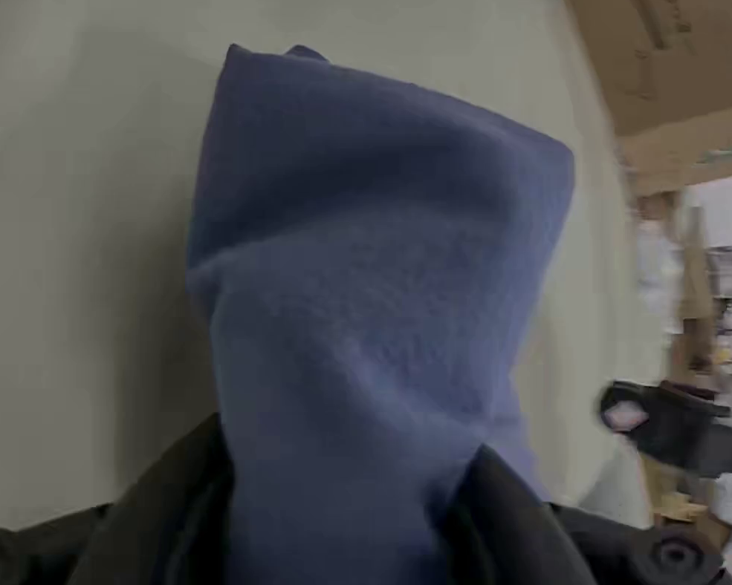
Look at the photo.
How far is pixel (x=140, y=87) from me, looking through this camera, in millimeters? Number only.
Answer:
99
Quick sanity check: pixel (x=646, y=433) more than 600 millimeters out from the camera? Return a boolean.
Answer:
False
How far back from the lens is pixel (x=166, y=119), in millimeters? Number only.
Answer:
106
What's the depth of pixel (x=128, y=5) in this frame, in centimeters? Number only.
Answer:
9.4
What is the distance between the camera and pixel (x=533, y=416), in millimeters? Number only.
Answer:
292
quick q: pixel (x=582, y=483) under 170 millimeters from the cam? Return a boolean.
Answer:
False
